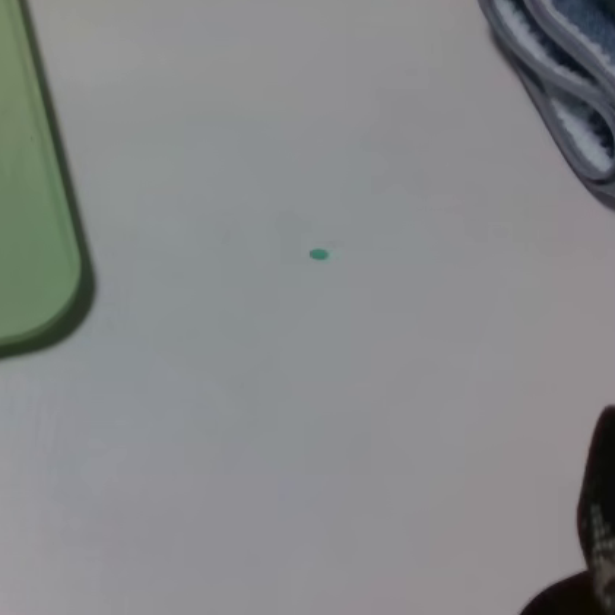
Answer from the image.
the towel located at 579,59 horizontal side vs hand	Right
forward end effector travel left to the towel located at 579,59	324 mm
